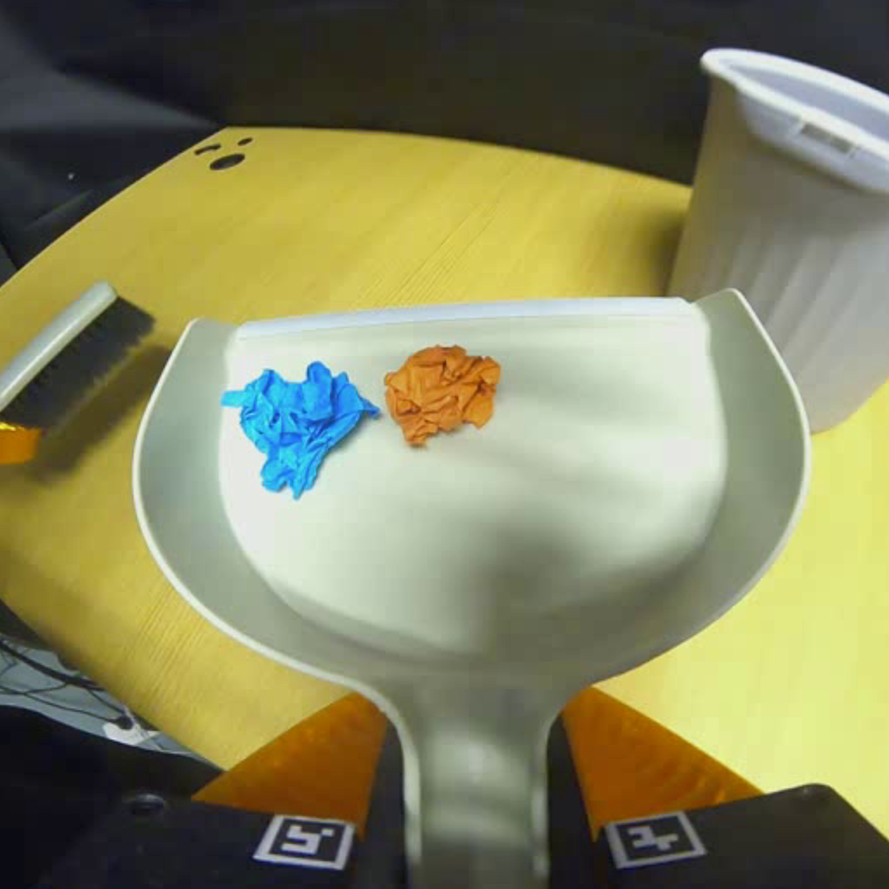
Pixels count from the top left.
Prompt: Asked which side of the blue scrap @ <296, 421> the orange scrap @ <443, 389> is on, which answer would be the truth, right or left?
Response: right

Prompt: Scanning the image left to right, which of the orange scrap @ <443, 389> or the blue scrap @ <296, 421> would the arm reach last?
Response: the orange scrap

